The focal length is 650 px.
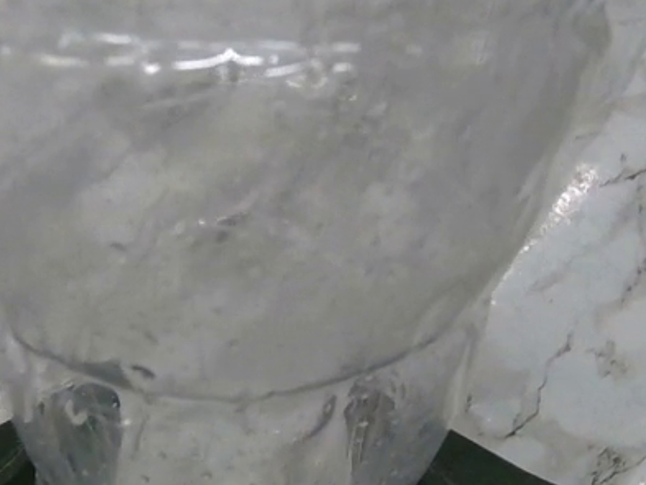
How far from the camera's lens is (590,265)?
0.30 metres

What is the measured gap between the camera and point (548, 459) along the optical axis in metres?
0.27

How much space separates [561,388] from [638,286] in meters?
0.06

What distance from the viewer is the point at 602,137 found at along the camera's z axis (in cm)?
32.0

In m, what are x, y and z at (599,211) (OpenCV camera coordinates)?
(0.124, -0.014, 0.306)

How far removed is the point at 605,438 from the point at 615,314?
2.10 inches

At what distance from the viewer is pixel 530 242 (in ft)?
0.99

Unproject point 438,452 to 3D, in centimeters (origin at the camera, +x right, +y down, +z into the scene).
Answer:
(1.7, 3.1, 9.5)

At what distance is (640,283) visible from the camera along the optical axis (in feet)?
0.96

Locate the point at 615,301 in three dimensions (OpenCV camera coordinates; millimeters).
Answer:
(126, 26, 290)

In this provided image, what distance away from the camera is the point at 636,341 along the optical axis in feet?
0.93

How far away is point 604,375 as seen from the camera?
0.28m

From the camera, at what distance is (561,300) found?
29.2 cm

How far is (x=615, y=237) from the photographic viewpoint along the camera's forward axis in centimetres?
30.1
